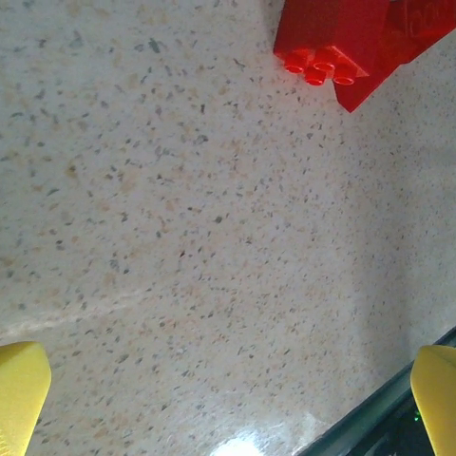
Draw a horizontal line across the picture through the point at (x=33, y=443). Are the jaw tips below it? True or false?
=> false
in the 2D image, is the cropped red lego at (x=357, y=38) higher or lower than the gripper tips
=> higher
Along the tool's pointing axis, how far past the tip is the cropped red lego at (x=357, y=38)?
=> 105 millimetres
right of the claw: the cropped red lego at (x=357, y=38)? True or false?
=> true
